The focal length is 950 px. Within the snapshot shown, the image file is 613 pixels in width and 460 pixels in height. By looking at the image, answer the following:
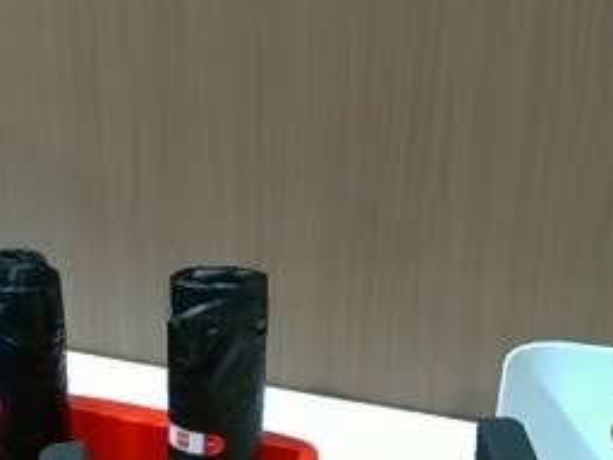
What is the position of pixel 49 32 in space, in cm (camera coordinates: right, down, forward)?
(-17.1, -13.1, 61.0)

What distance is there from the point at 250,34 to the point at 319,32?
4.4 cm

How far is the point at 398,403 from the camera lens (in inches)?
25.30

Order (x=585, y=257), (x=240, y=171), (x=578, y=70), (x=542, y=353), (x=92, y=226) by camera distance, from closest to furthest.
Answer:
(x=542, y=353)
(x=578, y=70)
(x=585, y=257)
(x=240, y=171)
(x=92, y=226)

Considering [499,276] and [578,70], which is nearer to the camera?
[578,70]

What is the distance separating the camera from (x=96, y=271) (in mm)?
667

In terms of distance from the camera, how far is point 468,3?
0.54 meters

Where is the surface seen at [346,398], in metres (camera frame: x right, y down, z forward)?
(0.026, 0.114, 0.652)

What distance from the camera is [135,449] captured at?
0.49 meters

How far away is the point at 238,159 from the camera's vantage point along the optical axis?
60.8 cm

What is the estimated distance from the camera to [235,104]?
1.952 ft

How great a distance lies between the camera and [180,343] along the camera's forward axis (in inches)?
16.53

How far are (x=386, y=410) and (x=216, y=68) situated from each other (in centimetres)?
25.4

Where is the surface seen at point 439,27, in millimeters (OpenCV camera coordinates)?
(77, -118, 544)

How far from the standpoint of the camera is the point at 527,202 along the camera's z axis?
568 millimetres

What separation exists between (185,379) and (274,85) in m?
0.23

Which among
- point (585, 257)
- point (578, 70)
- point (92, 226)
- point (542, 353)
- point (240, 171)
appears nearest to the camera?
point (542, 353)

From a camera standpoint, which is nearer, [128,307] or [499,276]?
[499,276]

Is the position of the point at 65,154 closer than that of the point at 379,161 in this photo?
No

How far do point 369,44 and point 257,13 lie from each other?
0.236 feet

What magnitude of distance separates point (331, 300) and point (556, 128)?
7.22 inches

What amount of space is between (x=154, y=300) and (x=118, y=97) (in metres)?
0.15

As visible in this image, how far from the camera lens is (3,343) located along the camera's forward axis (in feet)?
1.45
